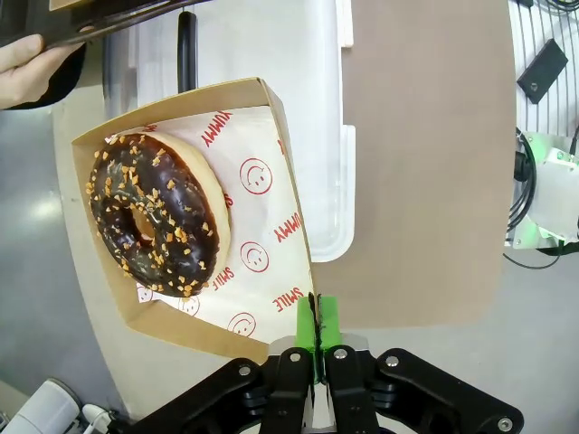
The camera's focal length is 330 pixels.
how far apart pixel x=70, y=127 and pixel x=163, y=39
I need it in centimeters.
roughly 139.0 cm
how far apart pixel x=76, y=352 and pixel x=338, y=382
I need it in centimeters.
roughly 245.6 cm
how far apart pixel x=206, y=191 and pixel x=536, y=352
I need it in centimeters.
roughly 170.7 cm
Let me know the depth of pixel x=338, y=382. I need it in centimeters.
roughly 8.6 cm
